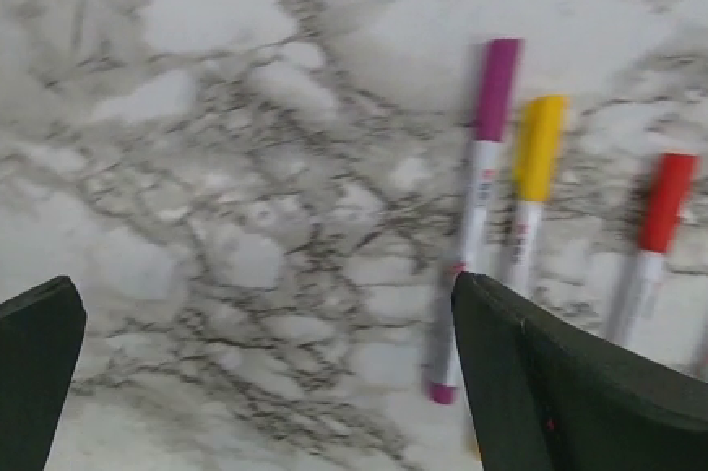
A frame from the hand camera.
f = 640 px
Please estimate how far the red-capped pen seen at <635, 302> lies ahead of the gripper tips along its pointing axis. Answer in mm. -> 45 mm.
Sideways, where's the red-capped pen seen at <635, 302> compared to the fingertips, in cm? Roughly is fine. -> Right by 14 cm.
